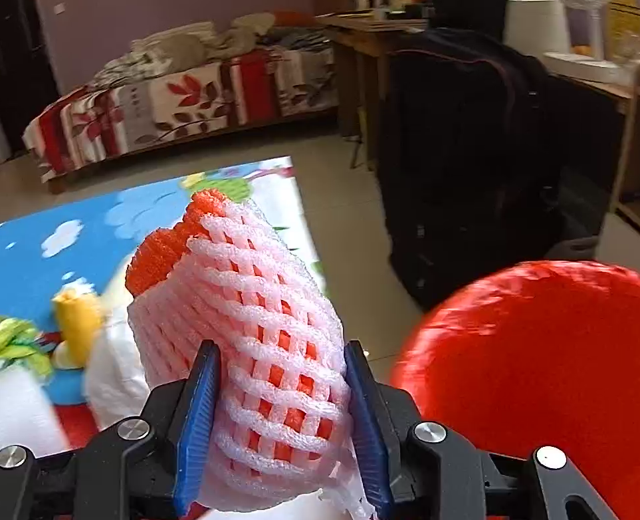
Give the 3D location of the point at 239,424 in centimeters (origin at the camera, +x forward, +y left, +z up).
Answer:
(9.5, 1.9, -4.1)

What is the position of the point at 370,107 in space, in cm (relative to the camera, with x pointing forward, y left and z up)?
(170.9, -23.2, 66.7)

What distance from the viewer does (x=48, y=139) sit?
6.494 ft

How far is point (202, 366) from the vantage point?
96 millimetres

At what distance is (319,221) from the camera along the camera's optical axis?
1.609 m

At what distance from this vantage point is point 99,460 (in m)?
0.063

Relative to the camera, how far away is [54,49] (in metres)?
2.862

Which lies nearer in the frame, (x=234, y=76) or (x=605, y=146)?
(x=605, y=146)

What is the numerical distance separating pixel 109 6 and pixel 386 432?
398.9 cm

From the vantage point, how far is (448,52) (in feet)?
2.413

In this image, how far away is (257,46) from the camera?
272.1 cm

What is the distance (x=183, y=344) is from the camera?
0.379 ft

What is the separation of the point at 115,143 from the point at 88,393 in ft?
7.446

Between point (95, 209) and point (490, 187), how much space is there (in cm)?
72.1

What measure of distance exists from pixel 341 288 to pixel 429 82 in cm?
69.5

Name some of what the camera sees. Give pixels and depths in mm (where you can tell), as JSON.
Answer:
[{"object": "white foam fruit net", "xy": [265, 345]}, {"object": "white bag", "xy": [111, 378], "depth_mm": 219}, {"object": "red bin", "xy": [605, 414], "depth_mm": 280}]

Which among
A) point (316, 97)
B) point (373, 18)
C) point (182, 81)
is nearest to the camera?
point (373, 18)

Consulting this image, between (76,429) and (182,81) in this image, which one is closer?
(76,429)
